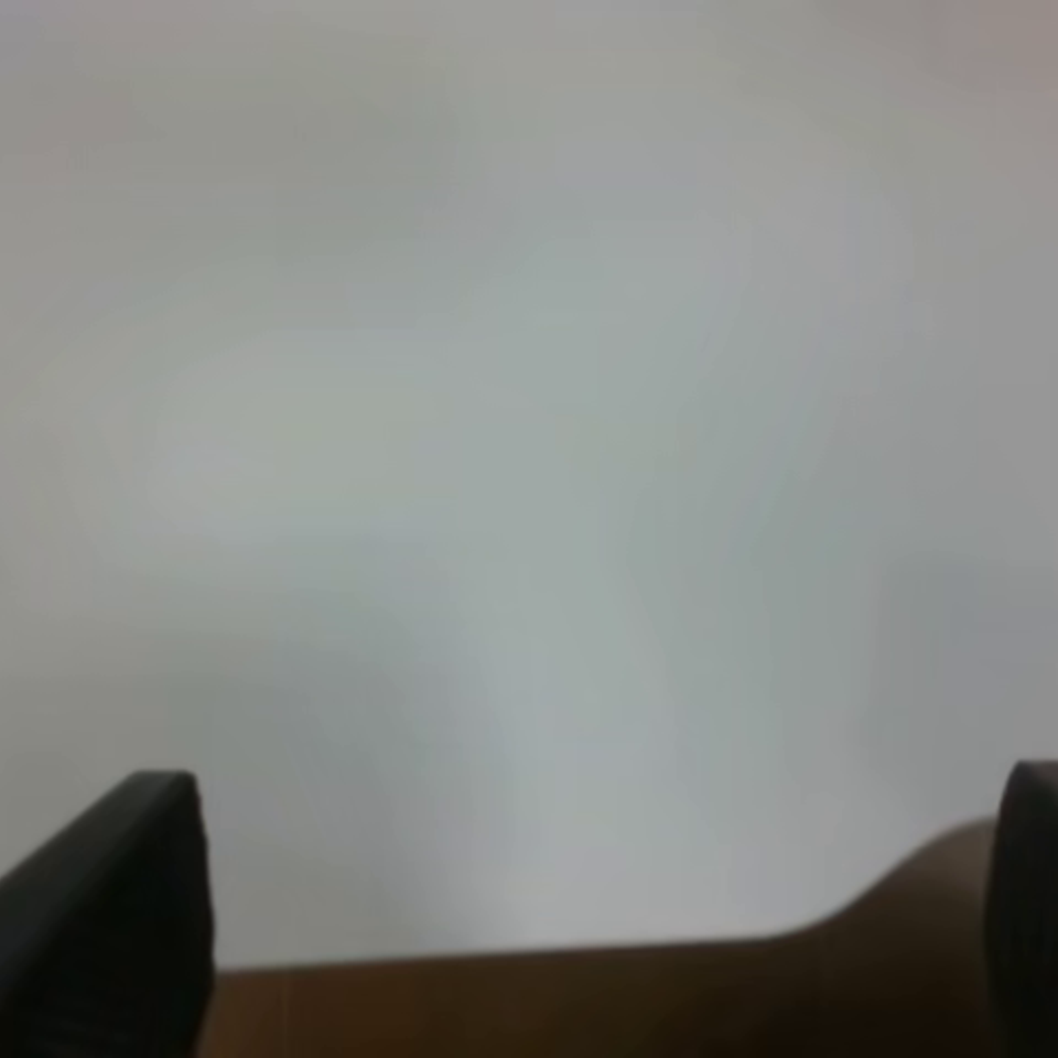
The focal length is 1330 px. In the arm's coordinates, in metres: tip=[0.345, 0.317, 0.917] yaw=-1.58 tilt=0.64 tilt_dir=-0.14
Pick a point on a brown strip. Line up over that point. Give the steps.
Brown strip: pixel (578, 1003)
Where the gripper would land: (498, 852)
Offset right in the image ≈ 0.019 m
Offset up in the image ≈ -0.034 m
Image right, in the arm's axes = (cos(yaw), sin(yaw)) = (cos(-1.58), sin(-1.58)) = (-0.009, -1.000)
Image up, in the arm's axes = (-sin(yaw), cos(yaw)) = (1.000, -0.009)
Move = offset right × image right + offset up × image up = 0.019 × (-0.009, -1.000) + (-0.034) × (1.000, -0.009) = (-0.034, -0.019) m
Target = tip + move = (0.345, 0.317) + (-0.034, -0.019) = (0.311, 0.298) m
Length of the move = √((-0.034)² + (-0.019)²) = 0.039 m
Already lined up (within 0.02 m)? 0.039 ≥ 0.02, so no
